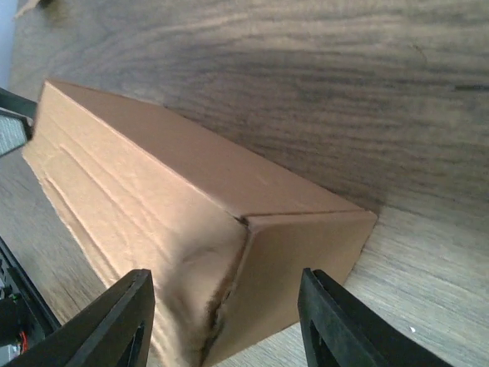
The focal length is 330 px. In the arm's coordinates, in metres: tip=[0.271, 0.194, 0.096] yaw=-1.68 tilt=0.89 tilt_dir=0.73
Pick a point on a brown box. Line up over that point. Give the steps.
Brown box: at (153, 192)
Where the gripper would land: (226, 288)
Error right in the image ~ -0.026 m
Error up in the image ~ 0.028 m
Image right, in the arm's axes = (cos(yaw), sin(yaw)) = (cos(-1.68), sin(-1.68)) = (-0.109, -0.994)
Image up, in the arm's axes = (-sin(yaw), cos(yaw)) = (0.994, -0.109)
Move = error right * image right + error up * image up = -0.026 * (-0.109, -0.994) + 0.028 * (0.994, -0.109) = (0.031, 0.023) m
New position = tip + move = (0.271, 0.194) + (0.031, 0.023) = (0.302, 0.217) m
Length of the move = sqrt(0.031**2 + 0.023**2) = 0.039 m
Already lined up (within 0.02 m)? 0.039 >= 0.02, so no
